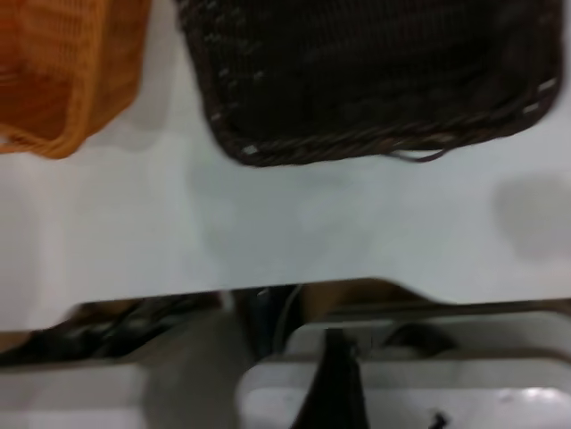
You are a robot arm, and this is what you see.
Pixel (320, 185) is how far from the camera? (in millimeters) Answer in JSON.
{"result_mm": 437}

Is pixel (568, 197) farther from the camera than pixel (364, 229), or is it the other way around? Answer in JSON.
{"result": "pixel (364, 229)"}

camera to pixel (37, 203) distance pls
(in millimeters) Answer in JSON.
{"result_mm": 601}

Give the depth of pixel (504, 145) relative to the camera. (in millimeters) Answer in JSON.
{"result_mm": 370}

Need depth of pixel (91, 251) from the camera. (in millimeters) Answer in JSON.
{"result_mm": 577}

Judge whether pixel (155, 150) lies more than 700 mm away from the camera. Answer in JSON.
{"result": false}

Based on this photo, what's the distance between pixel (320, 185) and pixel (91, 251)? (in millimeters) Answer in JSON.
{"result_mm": 278}

